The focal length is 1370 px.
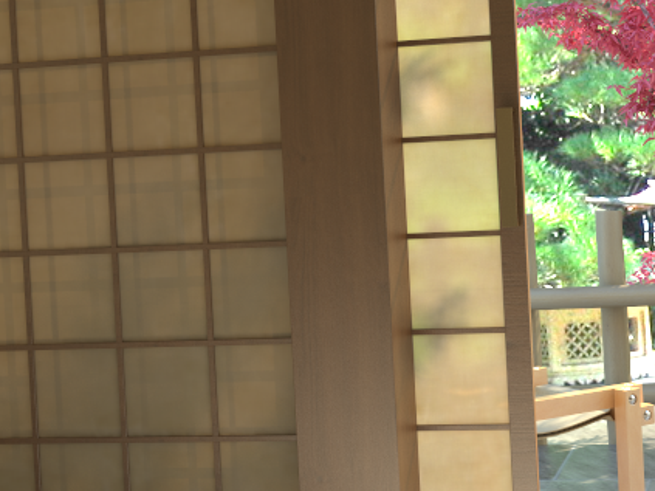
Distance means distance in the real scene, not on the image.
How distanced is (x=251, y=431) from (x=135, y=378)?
1.13ft

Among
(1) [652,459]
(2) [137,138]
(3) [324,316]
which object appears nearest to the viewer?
(3) [324,316]

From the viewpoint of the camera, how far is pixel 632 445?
4199mm

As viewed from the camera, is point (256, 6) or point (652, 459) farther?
point (652, 459)

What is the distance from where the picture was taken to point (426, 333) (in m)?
3.57

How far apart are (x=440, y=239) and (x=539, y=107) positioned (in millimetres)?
6034

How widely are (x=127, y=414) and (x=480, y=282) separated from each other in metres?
1.00

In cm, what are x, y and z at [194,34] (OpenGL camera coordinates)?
(-34, 54, -359)

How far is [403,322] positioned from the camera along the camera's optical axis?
350 centimetres

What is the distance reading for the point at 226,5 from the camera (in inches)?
140

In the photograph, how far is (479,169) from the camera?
3506 mm

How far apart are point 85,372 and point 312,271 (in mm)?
723

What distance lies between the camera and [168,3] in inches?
142

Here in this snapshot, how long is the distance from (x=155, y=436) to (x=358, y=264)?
2.47ft

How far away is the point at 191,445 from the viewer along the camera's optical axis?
3.68 metres

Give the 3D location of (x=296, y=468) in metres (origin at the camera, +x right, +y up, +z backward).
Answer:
(-0.08, -0.57, -3.59)

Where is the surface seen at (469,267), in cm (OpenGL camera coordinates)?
(37, -6, -353)

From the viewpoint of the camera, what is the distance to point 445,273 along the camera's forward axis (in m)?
3.55

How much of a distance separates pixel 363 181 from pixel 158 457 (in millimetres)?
938

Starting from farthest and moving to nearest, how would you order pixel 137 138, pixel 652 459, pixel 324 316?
pixel 652 459
pixel 137 138
pixel 324 316

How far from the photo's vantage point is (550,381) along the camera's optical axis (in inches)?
374
